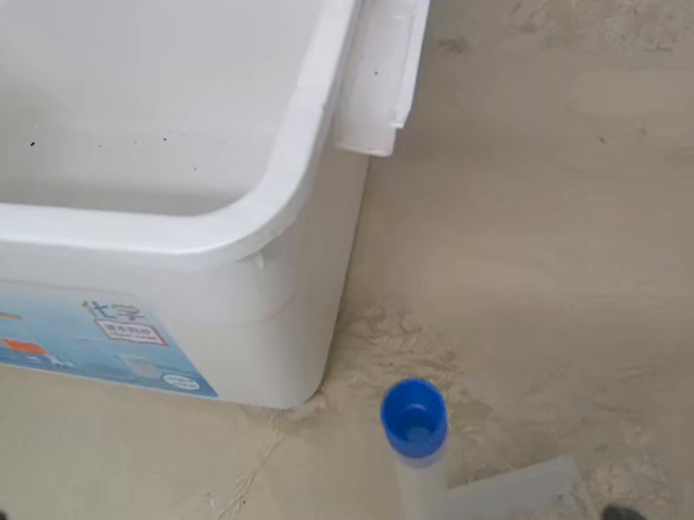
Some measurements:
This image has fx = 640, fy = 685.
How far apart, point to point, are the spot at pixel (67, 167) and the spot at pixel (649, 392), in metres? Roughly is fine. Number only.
0.39
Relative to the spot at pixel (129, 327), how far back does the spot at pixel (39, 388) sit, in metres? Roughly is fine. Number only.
0.09
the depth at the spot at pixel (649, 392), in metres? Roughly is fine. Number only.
0.32
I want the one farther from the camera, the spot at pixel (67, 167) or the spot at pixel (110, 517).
spot at pixel (67, 167)
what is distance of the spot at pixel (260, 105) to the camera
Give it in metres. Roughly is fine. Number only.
0.43
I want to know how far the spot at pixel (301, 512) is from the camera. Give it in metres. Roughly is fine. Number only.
0.31
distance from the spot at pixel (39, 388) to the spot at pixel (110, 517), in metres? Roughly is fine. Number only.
0.09
